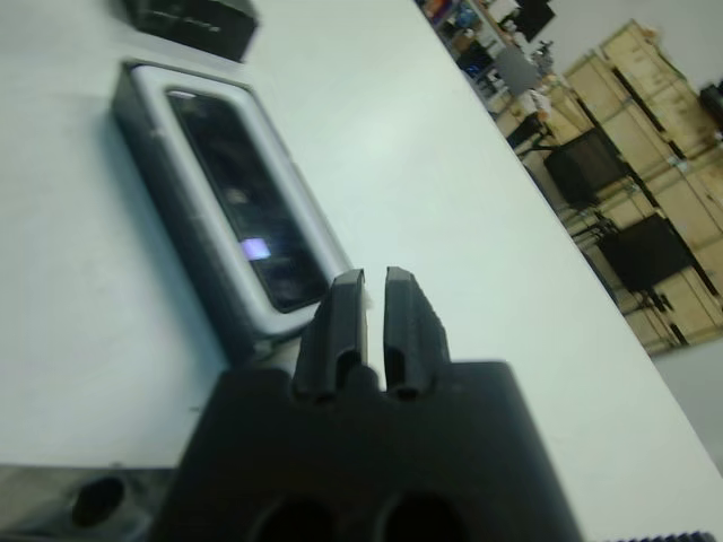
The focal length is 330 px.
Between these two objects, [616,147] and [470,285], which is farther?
[616,147]

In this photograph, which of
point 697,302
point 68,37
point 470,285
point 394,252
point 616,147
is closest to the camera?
point 68,37

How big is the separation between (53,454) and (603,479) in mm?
305

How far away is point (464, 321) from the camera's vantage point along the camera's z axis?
0.215 metres

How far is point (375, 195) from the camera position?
0.696ft

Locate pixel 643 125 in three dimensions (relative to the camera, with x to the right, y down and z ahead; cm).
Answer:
(196.1, -119.0, 239.2)

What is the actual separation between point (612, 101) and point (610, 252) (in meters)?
1.254

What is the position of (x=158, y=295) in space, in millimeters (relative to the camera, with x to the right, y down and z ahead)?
(-66, 2, 103)

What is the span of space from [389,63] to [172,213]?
32.9 cm

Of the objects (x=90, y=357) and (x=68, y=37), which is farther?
(x=68, y=37)

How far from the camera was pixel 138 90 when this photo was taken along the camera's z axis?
0.332 ft

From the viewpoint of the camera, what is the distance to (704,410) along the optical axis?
6.531 ft

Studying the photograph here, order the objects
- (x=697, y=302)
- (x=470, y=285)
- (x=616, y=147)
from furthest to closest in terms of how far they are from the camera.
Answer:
(x=616, y=147) > (x=697, y=302) > (x=470, y=285)

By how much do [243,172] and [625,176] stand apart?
2810 millimetres

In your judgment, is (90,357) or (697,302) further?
(697,302)

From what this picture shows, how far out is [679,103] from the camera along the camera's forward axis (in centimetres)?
225.6

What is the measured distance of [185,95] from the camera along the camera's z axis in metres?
0.111

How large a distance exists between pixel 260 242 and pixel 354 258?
71 mm

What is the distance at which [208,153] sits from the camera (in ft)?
0.352

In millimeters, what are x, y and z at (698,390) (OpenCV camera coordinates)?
(2032, 627, 2040)

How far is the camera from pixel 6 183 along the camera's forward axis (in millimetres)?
89

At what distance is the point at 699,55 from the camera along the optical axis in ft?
7.349

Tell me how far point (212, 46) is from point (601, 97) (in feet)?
10.821
